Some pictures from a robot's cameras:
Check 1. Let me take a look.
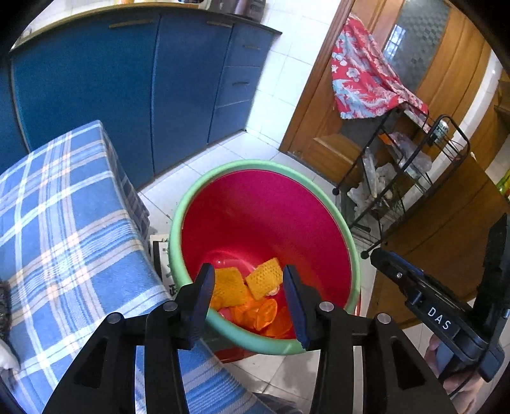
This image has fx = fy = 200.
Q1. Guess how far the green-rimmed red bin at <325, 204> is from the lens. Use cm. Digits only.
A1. 28.9

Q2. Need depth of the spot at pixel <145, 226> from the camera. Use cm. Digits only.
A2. 52.3

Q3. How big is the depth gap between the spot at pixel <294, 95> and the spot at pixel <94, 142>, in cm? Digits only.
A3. 80.2

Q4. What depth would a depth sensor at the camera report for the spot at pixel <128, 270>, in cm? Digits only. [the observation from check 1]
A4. 13.1

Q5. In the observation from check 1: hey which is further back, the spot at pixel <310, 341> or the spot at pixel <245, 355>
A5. spot at pixel <245, 355>

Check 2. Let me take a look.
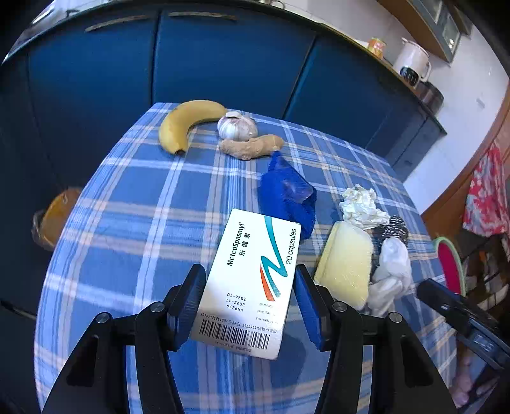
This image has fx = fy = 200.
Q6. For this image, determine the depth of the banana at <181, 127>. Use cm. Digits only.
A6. 21.7

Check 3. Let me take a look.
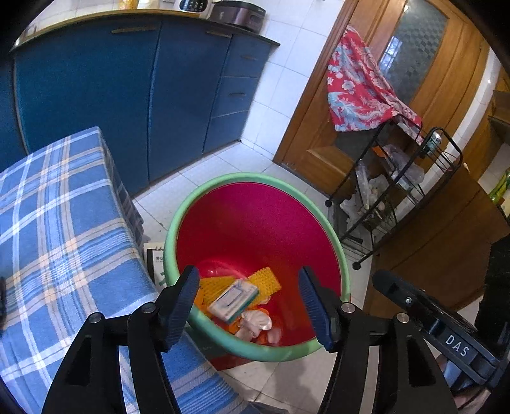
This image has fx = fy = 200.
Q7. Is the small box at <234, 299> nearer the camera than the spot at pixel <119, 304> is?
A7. nope

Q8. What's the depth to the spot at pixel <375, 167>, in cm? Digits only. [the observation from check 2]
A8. 35.0

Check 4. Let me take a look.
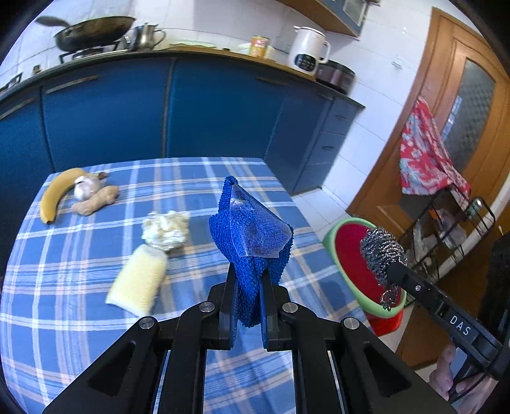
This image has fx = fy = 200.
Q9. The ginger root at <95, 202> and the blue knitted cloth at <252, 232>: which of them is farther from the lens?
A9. ginger root

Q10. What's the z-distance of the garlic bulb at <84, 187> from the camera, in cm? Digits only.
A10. 24.0

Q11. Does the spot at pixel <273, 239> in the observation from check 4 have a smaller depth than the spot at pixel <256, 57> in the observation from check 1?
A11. yep

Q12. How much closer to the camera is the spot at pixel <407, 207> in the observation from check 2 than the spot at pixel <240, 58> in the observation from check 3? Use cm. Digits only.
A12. 45.6

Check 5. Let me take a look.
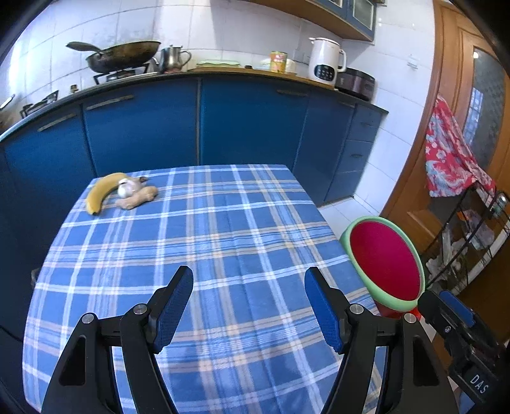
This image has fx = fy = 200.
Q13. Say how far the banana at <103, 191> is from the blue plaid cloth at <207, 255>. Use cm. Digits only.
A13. 29.1

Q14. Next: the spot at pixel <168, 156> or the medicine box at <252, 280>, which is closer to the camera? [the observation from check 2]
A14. medicine box at <252, 280>

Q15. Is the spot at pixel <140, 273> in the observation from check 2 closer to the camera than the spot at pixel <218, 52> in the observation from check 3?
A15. yep

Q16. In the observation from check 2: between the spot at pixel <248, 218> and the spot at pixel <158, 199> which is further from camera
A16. spot at pixel <158, 199>

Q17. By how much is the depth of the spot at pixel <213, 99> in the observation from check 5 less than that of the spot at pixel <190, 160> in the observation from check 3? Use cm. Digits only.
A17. 47.6

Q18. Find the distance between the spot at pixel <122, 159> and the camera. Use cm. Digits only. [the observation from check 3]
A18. 61.4

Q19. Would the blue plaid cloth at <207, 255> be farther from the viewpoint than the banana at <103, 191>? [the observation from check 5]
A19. nope

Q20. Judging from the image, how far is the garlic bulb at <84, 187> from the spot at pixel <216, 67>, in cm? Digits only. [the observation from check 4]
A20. 49.3

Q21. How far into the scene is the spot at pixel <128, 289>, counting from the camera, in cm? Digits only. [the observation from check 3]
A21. 12.9

